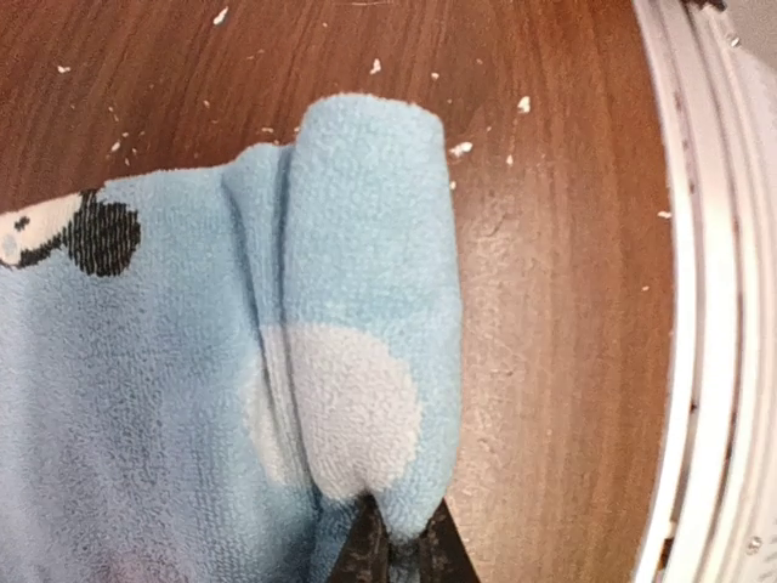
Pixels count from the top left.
Query: What's the fingertip-to-target distance if the target is the blue towel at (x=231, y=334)? No need to be exact. Answer in a sentence.
Result: Right now, the blue towel is 61 mm from the gripper tips.
